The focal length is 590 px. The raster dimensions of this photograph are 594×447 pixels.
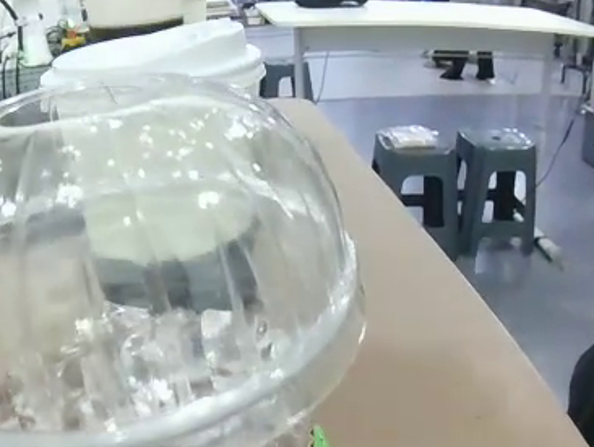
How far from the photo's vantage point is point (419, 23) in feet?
5.615

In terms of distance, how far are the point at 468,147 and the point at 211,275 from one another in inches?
86.49

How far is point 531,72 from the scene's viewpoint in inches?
186.57

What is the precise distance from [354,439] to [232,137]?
0.648ft

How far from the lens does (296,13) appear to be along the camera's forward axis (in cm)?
174.0

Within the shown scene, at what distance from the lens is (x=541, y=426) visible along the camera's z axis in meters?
0.258

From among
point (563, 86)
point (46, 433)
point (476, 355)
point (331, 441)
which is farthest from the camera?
point (563, 86)

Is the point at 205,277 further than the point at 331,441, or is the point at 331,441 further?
the point at 331,441

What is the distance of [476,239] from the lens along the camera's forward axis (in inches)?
87.22

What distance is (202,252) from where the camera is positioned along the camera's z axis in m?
0.085

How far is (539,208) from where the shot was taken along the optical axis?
2601 mm

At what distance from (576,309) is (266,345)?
2062mm

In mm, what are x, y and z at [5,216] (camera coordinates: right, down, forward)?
(-44, -2, 81)

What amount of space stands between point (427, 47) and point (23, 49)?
58.02 inches

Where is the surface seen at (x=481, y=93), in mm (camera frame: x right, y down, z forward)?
(1516, -1066, 4575)

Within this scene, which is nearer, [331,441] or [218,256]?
[218,256]

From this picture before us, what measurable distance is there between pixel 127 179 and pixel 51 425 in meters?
0.038

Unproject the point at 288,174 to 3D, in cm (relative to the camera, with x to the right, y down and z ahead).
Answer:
(-0.1, -0.8, 9.8)

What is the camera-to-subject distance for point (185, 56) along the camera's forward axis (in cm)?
19.6

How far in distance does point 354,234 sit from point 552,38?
1764 millimetres

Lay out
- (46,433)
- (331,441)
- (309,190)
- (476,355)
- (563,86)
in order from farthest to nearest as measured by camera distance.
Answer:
(563,86) → (476,355) → (331,441) → (309,190) → (46,433)

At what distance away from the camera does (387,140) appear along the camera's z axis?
2.120 m

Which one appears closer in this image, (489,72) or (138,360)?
(138,360)
